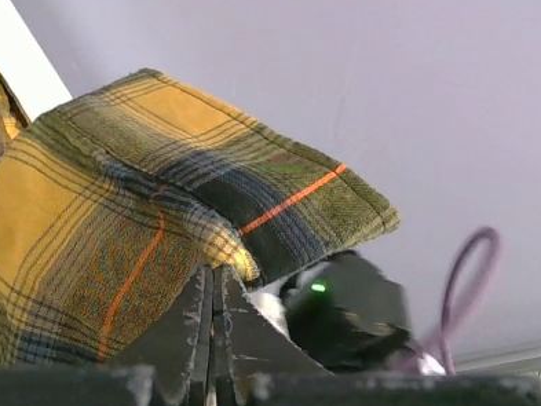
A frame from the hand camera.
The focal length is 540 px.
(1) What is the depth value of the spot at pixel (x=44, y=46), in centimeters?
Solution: 69.2 centimeters
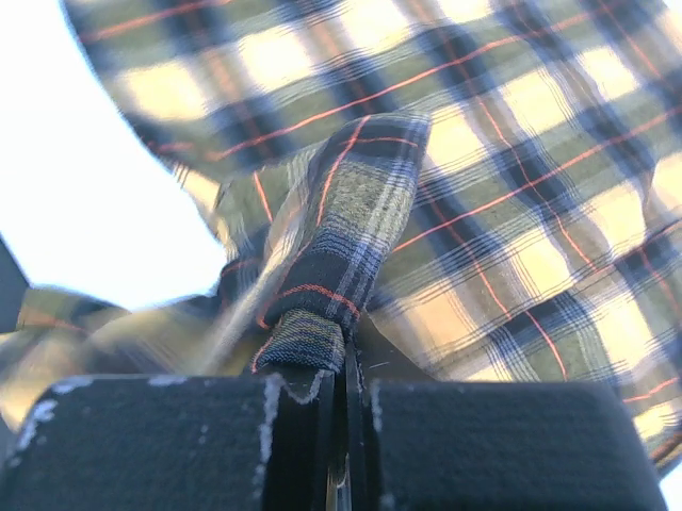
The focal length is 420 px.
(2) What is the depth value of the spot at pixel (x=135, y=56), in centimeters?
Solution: 35.1 centimeters
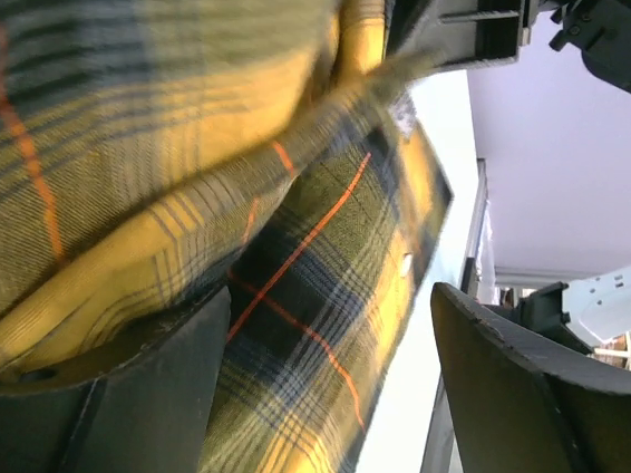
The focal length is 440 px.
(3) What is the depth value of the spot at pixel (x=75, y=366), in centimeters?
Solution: 8.1 centimeters
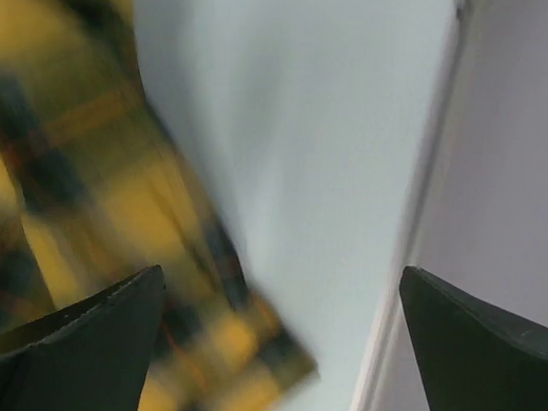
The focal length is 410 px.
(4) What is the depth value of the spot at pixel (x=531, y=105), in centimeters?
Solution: 28.5 centimeters
